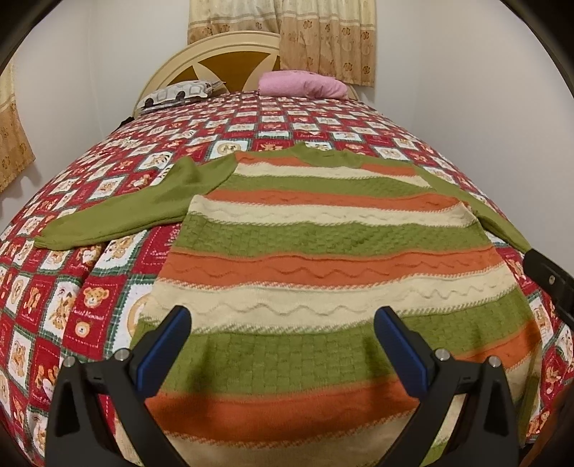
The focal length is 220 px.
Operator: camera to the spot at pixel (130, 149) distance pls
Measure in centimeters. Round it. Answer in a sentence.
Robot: The camera is separated from the spot at pixel (130, 149) by 52 cm.
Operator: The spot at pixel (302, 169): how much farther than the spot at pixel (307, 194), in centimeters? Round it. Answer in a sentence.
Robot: The depth of the spot at pixel (302, 169) minus the depth of the spot at pixel (307, 194) comes out to 6 cm.
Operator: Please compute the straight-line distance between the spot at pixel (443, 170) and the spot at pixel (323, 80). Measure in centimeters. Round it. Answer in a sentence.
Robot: A string stretched from the spot at pixel (443, 170) to the spot at pixel (323, 80) would measure 102 cm.
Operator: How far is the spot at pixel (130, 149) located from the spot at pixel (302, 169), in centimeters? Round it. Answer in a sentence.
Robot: In the real scene, the spot at pixel (130, 149) and the spot at pixel (302, 169) are separated by 56 cm, point to point.
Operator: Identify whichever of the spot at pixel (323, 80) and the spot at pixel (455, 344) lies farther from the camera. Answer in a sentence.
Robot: Checking the spot at pixel (323, 80) against the spot at pixel (455, 344), the farther from the camera turns out to be the spot at pixel (323, 80).
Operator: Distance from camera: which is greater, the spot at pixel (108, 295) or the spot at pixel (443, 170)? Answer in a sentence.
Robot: Comparing the spot at pixel (443, 170) and the spot at pixel (108, 295), the more distant object is the spot at pixel (443, 170).
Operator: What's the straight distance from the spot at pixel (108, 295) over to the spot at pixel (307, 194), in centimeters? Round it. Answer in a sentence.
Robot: The distance from the spot at pixel (108, 295) to the spot at pixel (307, 194) is 27 cm.
